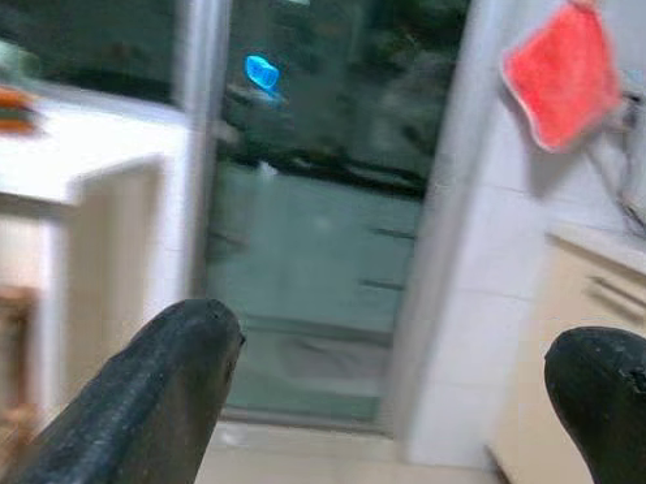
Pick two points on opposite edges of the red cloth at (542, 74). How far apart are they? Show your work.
Real size ≈ 23.5 cm
Opposite edges: (504, 83), (614, 59)
Apparent size = √((614 - 504)² + (83 - 59)²) = 113 px
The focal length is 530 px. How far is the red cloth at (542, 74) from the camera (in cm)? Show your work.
Distance from the camera = focal length × real size / apparent size = 530 × 23.5 / 113 = 110.2 cm
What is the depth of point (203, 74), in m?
1.149
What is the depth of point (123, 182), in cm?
84.6
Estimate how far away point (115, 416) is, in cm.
6.2
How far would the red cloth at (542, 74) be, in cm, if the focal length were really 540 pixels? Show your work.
Distance from the camera = focal length × real size / apparent size = 540 × 23.5 / 113 = 112.3 cm
